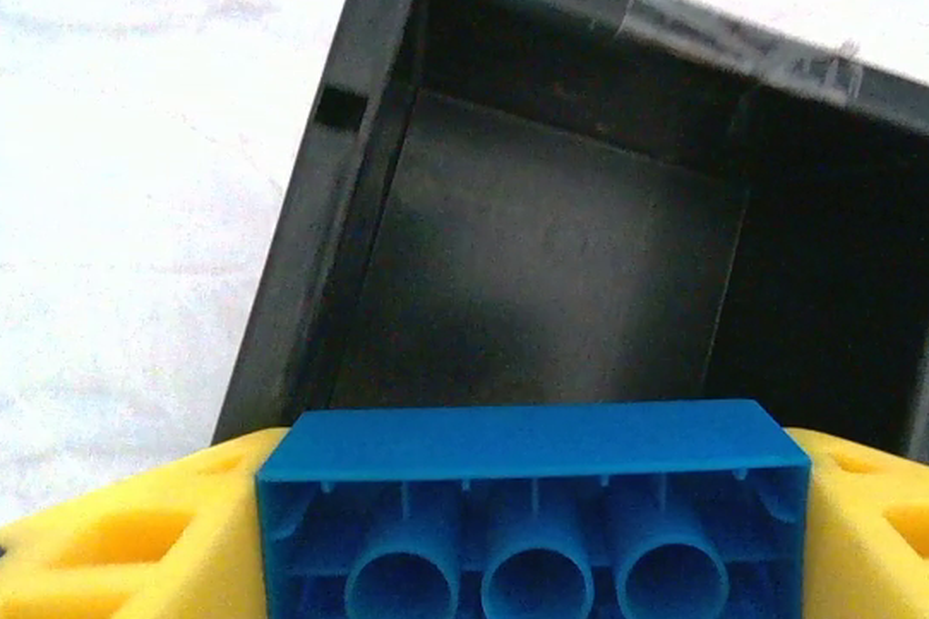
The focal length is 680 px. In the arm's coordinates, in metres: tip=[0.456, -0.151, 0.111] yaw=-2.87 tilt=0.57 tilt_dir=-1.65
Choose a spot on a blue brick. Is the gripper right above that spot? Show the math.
Blue brick: pixel (532, 515)
Spot straight below the gripper: (535, 471)
Gap right in the image: about -0.005 m
Gap up in the image: about 0.001 m
Image right, in the arm's axes = (cos(yaw), sin(yaw)) = (cos(-2.87), sin(-2.87)) = (-0.963, -0.268)
Image up, in the arm's axes = (-sin(yaw), cos(yaw)) = (0.268, -0.963)
Move = gap right * image right + gap up * image up = -0.005 * (-0.963, -0.268) + 0.001 * (0.268, -0.963) = (0.005, 0.000) m
New position = tip + move = (0.456, -0.151) + (0.005, 0.000) = (0.461, -0.151) m
Distance to move = sqrt(0.005^2 + 0.000^2) = 0.005 m
Lined up (within 0.02 m)? 0.005 < 0.02, so yes
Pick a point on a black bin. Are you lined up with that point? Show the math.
Black bin: pixel (557, 232)
Spot straight below the gripper: (535, 471)
Gap right in the image: about 0.026 m
Gap up in the image: about 0.038 m
Image right, in the arm's axes = (cos(yaw), sin(yaw)) = (cos(-2.87), sin(-2.87)) = (-0.963, -0.268)
Image up, in the arm's axes = (-sin(yaw), cos(yaw)) = (0.268, -0.963)
Move = gap right * image right + gap up * image up = 0.026 * (-0.963, -0.268) + 0.038 * (0.268, -0.963) = (-0.015, -0.044) m
New position = tip + move = (0.456, -0.151) + (-0.015, -0.044) = (0.441, -0.195) m
Distance to move = sqrt((-0.015)^2 + (-0.044)^2) = 0.046 m
Lined up (within 0.02 m)? 0.046 >= 0.02, so no
